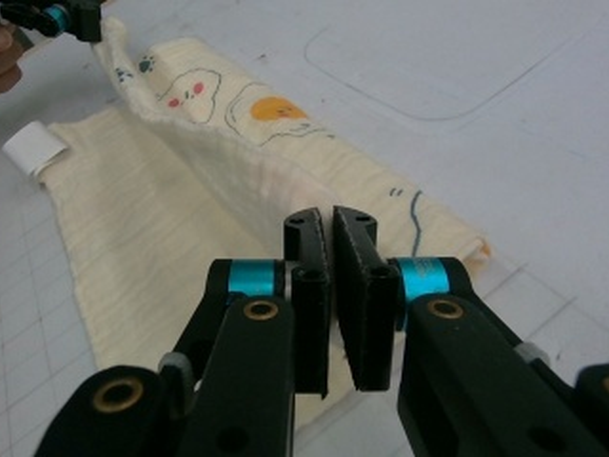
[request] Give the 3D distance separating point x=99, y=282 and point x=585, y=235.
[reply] Approx. 8.9 inches.
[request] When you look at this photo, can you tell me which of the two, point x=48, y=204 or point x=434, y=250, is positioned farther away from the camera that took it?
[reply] Point x=48, y=204.
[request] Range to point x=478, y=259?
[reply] Approx. 6.6 inches.
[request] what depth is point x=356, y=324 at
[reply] Approx. 3.3 inches.
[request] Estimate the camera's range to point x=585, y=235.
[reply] Approx. 6.4 inches.
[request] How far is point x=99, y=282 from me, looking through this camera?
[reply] Approx. 8.6 inches.
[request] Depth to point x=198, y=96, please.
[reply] Approx. 10.6 inches.
